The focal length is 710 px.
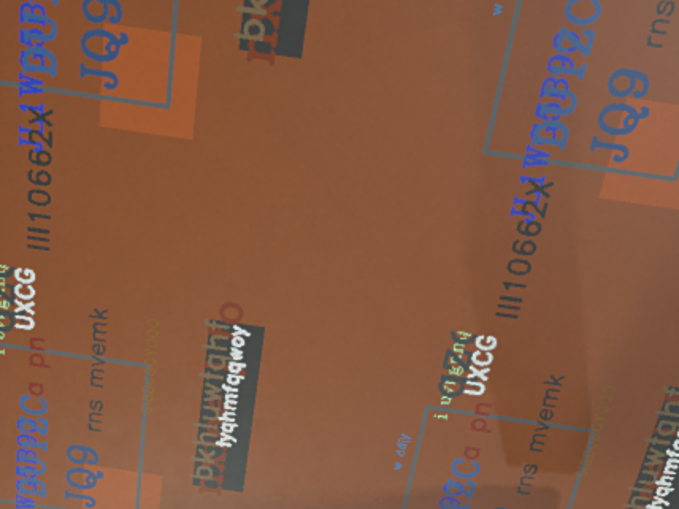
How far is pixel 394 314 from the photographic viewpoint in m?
0.101

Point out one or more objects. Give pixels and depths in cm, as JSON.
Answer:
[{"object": "book", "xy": [276, 248], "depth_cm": 9.8}]

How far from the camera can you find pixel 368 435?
0.108 metres

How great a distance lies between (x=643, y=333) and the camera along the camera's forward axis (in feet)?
0.337

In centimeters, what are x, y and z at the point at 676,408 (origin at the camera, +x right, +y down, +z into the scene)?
(4.8, 2.2, 10.7)

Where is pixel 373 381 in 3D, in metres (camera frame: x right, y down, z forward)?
(0.005, 0.019, 0.105)

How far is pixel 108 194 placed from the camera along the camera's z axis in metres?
0.095

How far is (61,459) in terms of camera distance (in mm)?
109

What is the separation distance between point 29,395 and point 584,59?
0.298ft

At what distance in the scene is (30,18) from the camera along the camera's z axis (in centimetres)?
8.8

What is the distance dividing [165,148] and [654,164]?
63 mm

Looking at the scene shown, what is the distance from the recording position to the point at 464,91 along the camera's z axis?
0.092 m

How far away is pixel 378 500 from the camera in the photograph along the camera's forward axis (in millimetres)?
112

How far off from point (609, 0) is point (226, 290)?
2.41 inches

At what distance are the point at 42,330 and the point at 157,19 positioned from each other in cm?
4.8
